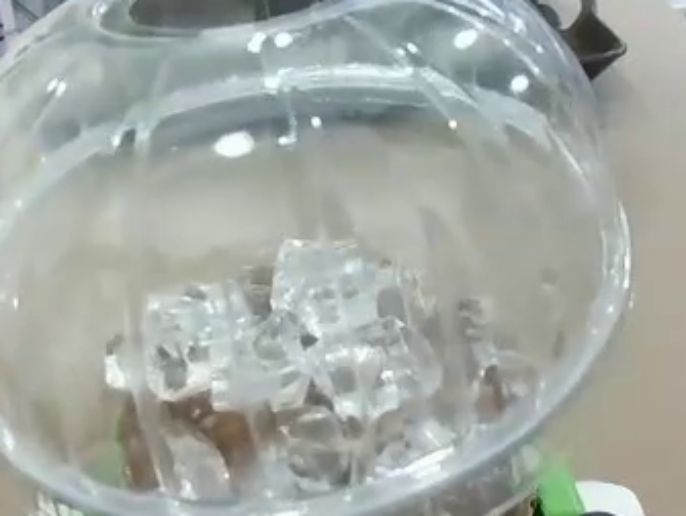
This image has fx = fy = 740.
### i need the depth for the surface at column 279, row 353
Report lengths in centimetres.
Its depth is about 8.3 cm.

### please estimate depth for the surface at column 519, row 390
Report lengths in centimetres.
The camera is 8.3 cm from the surface at column 519, row 390.

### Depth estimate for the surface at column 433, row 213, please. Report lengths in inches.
Approximately 3.4 in.

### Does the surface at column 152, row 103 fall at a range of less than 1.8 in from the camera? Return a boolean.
False

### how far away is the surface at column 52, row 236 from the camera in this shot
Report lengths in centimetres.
Somewhere near 8.6 cm.

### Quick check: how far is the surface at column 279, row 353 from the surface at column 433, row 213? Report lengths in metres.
Roughly 0.024 m.

